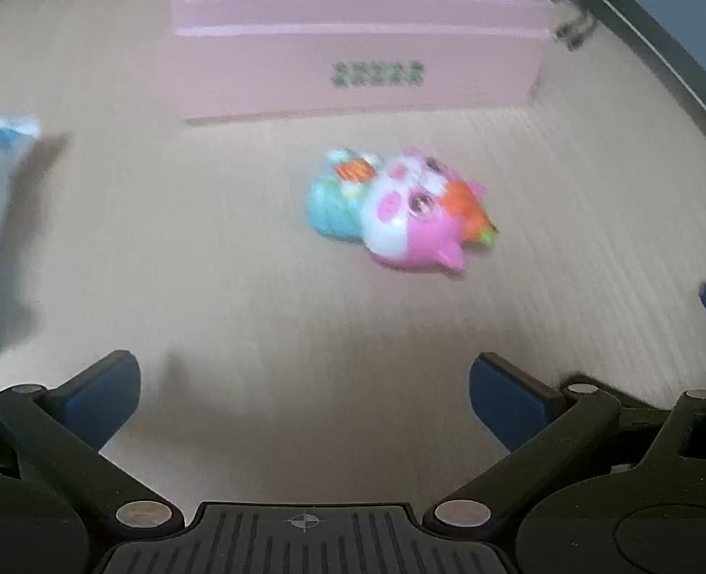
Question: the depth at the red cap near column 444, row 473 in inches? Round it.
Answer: Not in the image.

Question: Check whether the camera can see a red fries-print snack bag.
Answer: No.

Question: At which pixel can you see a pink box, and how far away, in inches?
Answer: column 359, row 64, 10 in

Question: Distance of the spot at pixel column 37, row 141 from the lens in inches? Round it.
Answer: Approx. 9 in.

